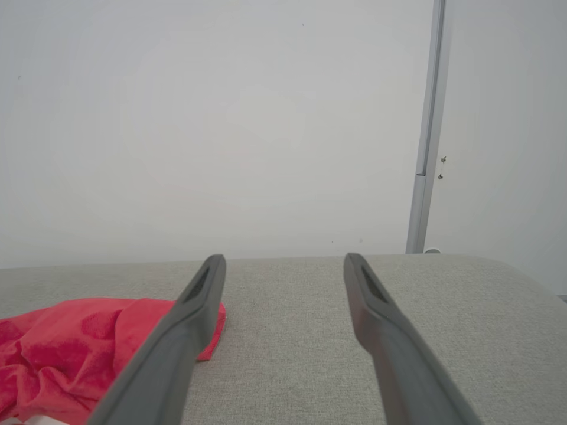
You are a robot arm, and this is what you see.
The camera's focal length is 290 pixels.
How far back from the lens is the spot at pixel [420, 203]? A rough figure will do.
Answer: 28 inches
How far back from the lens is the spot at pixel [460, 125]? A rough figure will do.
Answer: 25 inches
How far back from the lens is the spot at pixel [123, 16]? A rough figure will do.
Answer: 20 inches
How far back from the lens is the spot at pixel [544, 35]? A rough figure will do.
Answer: 23 inches
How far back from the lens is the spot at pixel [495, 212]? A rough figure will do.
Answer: 28 inches
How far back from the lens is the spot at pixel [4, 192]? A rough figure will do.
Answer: 23 inches
